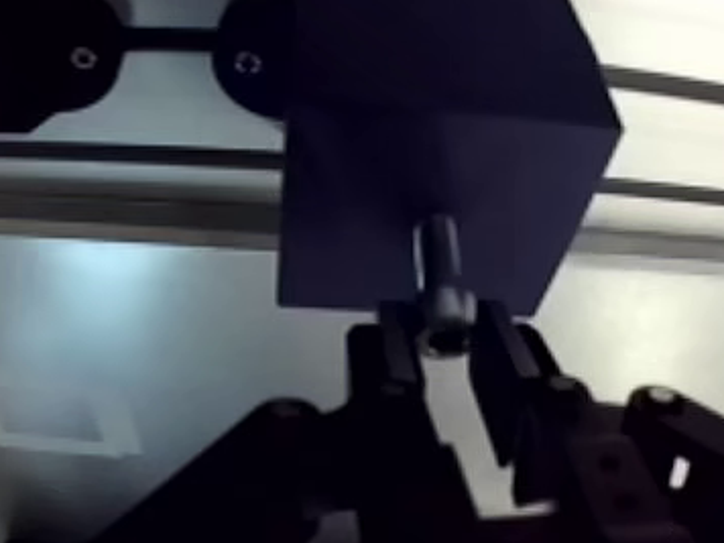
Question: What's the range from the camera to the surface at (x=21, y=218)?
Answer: About 10.8 inches.

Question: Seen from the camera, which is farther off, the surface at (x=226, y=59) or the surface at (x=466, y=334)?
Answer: The surface at (x=226, y=59) lies farther out.

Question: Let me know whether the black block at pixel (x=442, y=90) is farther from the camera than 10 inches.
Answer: no

